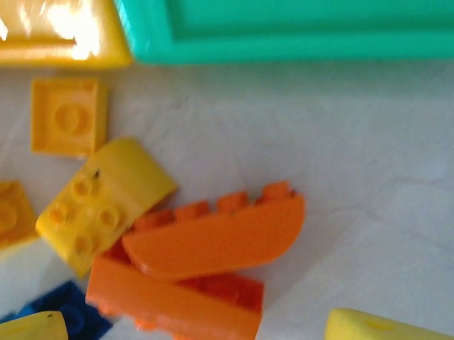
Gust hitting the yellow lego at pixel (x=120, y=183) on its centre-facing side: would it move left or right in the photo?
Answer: Left.
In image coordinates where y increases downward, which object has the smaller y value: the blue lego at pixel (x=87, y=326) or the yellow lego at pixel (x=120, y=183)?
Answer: The yellow lego.
